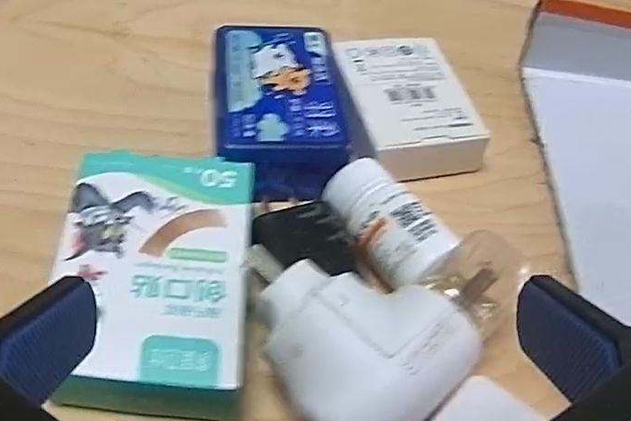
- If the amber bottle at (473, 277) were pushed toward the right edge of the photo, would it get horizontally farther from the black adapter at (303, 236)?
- Yes
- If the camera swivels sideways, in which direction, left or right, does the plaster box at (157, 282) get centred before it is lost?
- Left
